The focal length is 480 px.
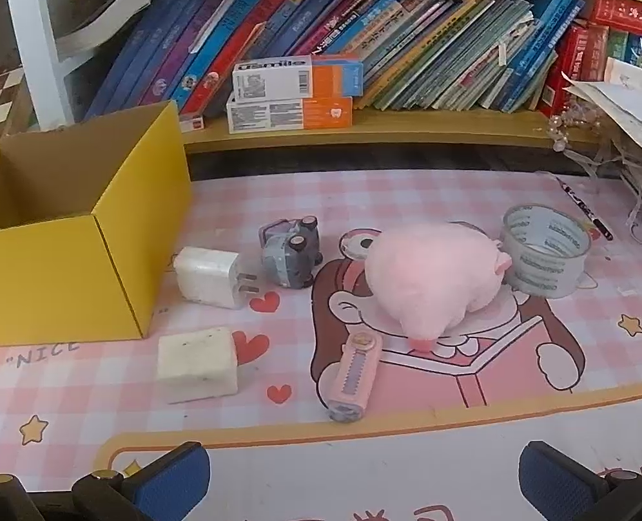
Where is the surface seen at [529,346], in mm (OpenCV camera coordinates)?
(159, 63, 339)

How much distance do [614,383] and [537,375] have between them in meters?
0.065

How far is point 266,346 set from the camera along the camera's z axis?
1.155 feet

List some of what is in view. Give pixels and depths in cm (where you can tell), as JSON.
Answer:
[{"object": "speckled white block", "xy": [199, 364], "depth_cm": 30.5}, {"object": "white charger", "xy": [207, 277], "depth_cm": 36.7}, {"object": "small grey toy", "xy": [289, 251], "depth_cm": 37.8}, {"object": "tape roll", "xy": [547, 251]}, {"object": "pink plush", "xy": [433, 283], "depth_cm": 31.2}]

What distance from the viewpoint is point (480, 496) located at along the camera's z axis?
0.249m

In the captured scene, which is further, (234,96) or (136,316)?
(234,96)

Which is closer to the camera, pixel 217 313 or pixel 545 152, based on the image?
pixel 217 313

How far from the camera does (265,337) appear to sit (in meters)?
0.360

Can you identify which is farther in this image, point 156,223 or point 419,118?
point 419,118

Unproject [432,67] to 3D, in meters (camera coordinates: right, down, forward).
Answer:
(0.135, -0.249, 0.569)

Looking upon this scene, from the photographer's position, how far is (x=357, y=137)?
0.559 metres

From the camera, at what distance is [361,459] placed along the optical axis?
27.6 centimetres

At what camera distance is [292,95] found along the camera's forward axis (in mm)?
535

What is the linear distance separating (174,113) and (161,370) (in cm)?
27.2

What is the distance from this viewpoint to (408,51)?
0.549m

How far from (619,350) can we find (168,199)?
420mm

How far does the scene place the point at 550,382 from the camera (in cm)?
31.1

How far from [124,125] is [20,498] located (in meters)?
0.462
